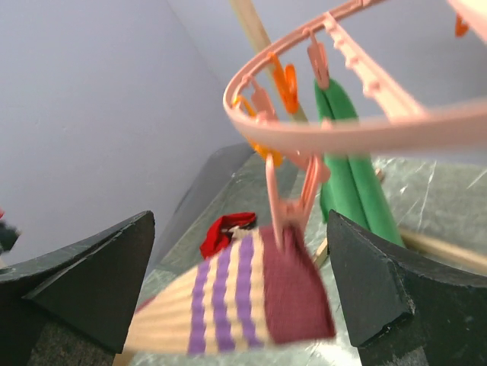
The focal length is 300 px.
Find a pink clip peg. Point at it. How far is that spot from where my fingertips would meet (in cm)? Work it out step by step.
Where the fingertips would meet: pixel (238, 218), depth ≈ 14.9 cm
Pink clip peg: pixel (316, 53), depth ≈ 37.5 cm
Forward = object depth - fingertip depth = 37.5 - 14.9 = 22.6 cm
Right of the fingertips ≈ 9.1 cm
Down from the fingertips ≈ -17.9 cm
Straight-line distance = √(forward² + right² + down²) = √(22.6² + 9.1² + (-17.9)²) = 30.2 cm
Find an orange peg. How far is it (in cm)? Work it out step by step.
Pixel: (284, 78)
Edges: (276, 84), (296, 79)
Size in the image = √((296 - 276)² + (84 - 79)²) = 21 px
Actual size ≈ 2.4 cm
Distance = focal length · actual size / size in the image = 300 · 2.4 / 21 = 34.3 cm
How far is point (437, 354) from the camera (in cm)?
6.4
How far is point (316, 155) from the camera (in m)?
0.165
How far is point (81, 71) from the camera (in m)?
0.689
